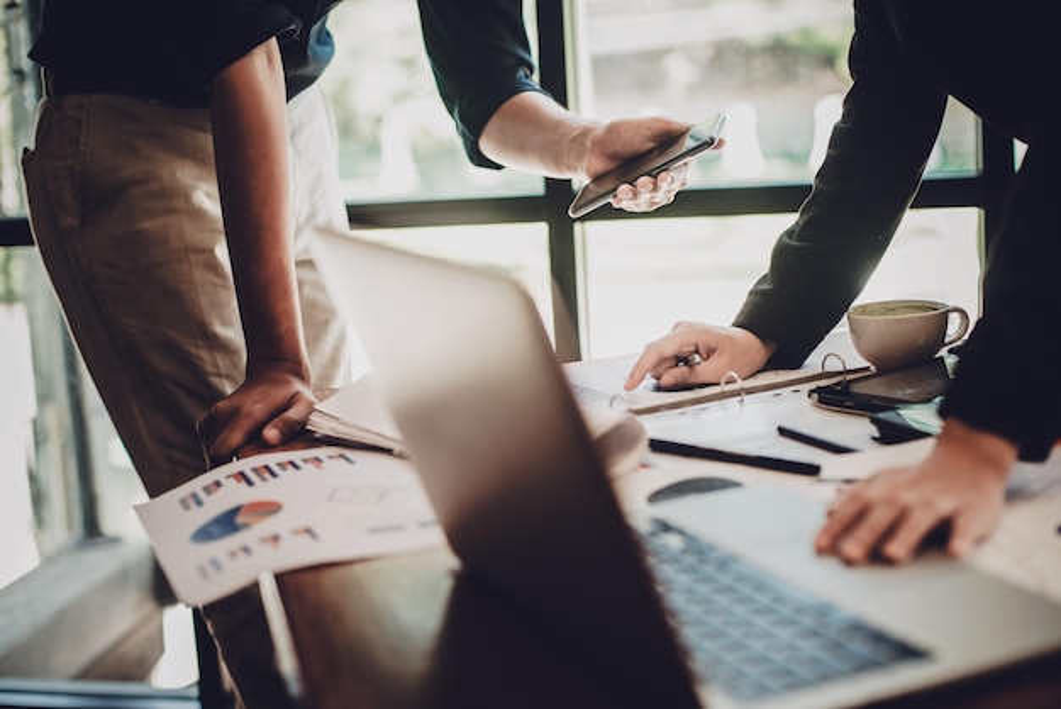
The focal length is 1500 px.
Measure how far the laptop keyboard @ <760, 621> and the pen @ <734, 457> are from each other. In the real scene, the laptop keyboard @ <760, 621> and the pen @ <734, 457> are separated by 295 mm, point to point.
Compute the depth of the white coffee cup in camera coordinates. Looking through the camera, the white coffee cup is about 1291 mm away.
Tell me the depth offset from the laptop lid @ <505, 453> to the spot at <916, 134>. Relative to the camera, the spot at <916, 134> is deeper than the laptop lid @ <505, 453> by 579 mm.
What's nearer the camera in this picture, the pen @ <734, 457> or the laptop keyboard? Between the laptop keyboard and the pen @ <734, 457>, the nearer to the camera turns out to be the laptop keyboard.
